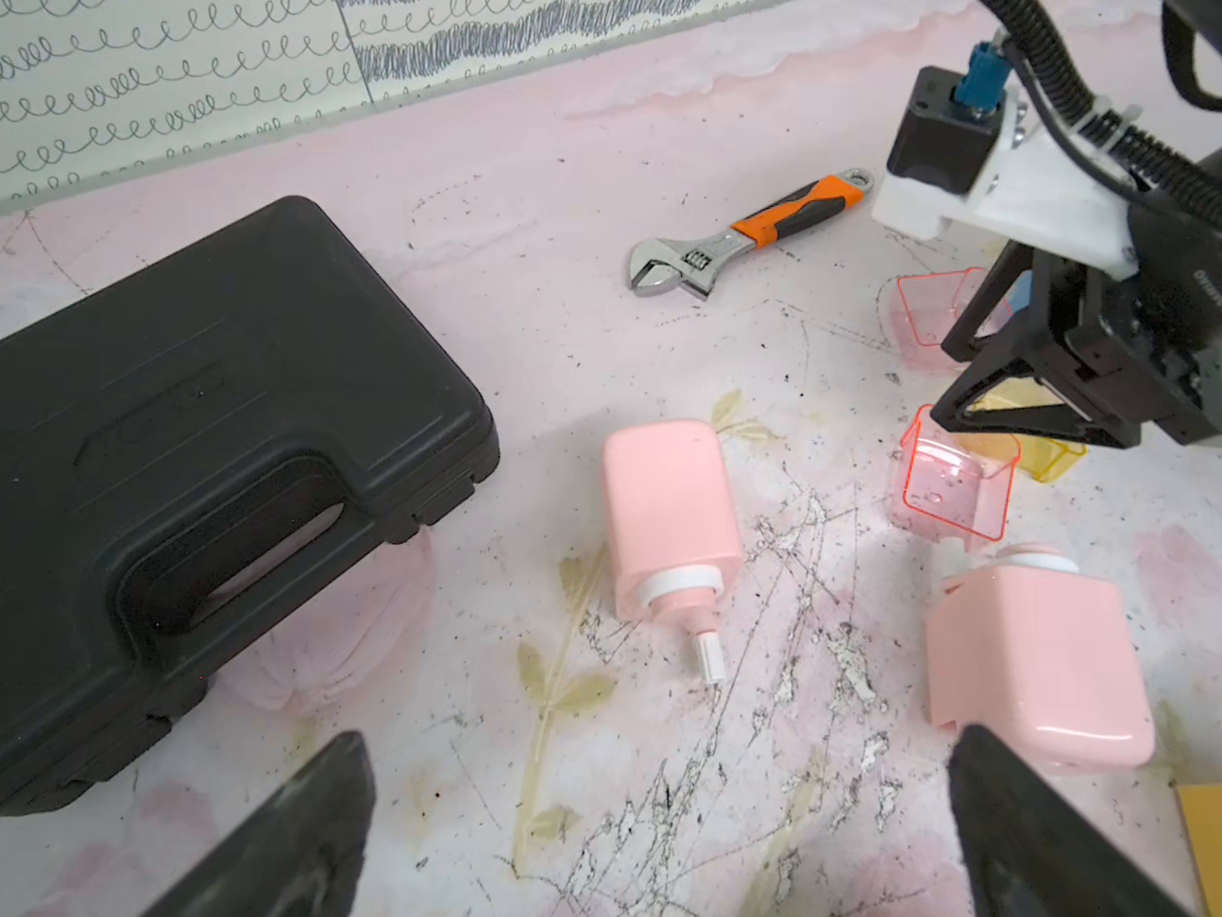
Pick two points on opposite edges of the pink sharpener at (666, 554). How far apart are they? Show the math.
Real size ≈ 5.2 cm
Edge pixels: (611, 561), (741, 547)
Size in pixels = √((741 − 611)² + (561 − 547)²) = 131 px
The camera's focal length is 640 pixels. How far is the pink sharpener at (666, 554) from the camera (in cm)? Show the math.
Depth = focal length × real size ÷ size in pixels = 640 × 5.2 ÷ 131 = 25.4 cm
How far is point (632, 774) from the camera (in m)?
0.282
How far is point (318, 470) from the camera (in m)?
0.293
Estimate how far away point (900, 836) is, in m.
0.274
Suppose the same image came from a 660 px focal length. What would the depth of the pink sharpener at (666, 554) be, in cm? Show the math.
Depth = focal length × real size ÷ size in pixels = 660 × 5.2 ÷ 131 = 26.2 cm
